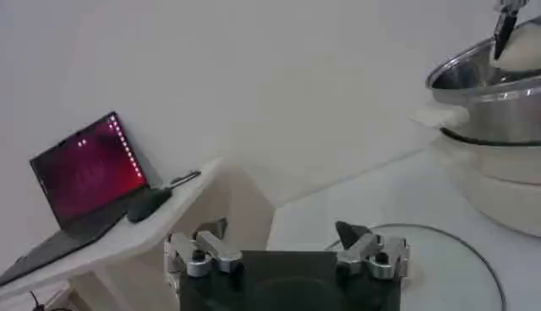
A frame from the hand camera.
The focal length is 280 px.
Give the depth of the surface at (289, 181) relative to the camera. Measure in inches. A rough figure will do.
31
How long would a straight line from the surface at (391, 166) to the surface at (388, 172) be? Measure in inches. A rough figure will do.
1
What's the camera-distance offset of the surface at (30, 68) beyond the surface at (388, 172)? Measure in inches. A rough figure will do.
5
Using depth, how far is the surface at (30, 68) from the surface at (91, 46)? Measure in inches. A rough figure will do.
9
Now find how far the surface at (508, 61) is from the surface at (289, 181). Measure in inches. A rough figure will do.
20
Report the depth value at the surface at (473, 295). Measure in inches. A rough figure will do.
13
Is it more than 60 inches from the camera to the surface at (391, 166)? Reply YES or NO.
NO
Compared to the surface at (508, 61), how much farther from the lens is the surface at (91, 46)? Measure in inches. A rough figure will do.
14
